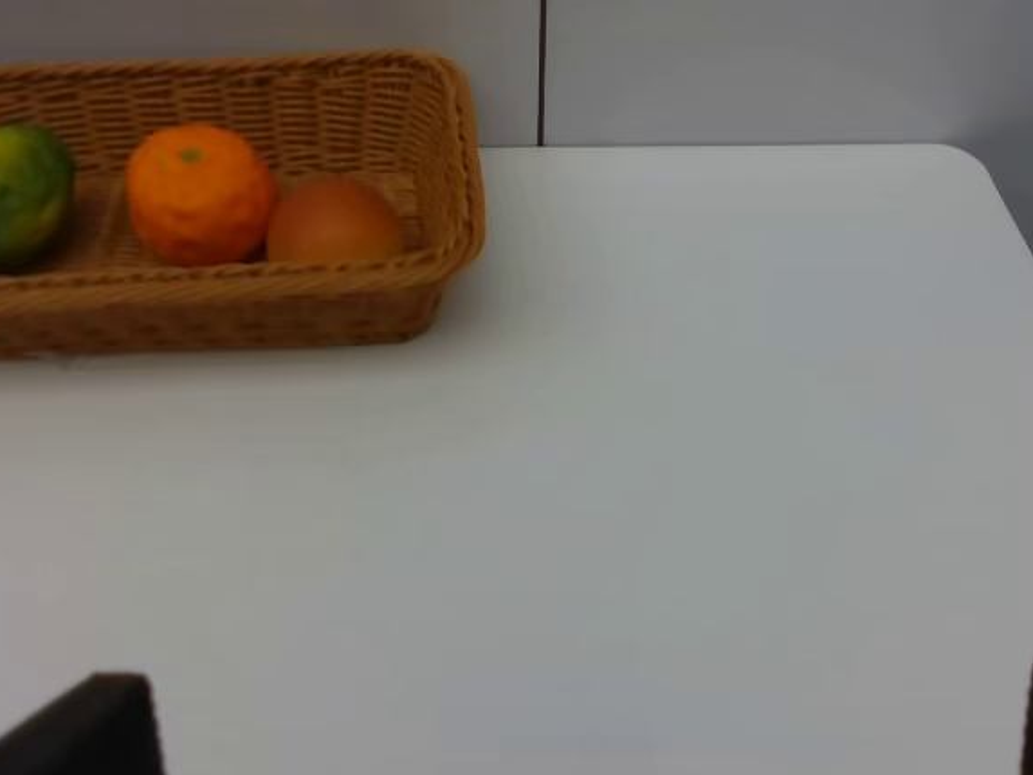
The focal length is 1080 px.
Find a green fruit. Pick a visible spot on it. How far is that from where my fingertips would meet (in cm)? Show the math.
Where the fingertips would meet: pixel (596, 719), depth ≈ 12.0 cm
Green fruit: pixel (26, 163), depth ≈ 52.0 cm
Forward = object depth − fingertip depth = 52.0 − 12.0 = 40.0 cm
Right of the fingertips ≈ -25.5 cm
Down from the fingertips ≈ -16.2 cm
Straight-line distance = √(forward² + right² + down²) = √(40.0² + (-25.5)² + (-16.2)²) = 50.1 cm
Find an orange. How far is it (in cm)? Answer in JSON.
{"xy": [202, 190], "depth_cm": 52.3}
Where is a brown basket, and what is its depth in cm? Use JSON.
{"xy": [383, 118], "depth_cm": 61.4}
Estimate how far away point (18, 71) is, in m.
0.583
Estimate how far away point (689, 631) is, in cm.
42.9
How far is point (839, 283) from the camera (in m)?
0.578
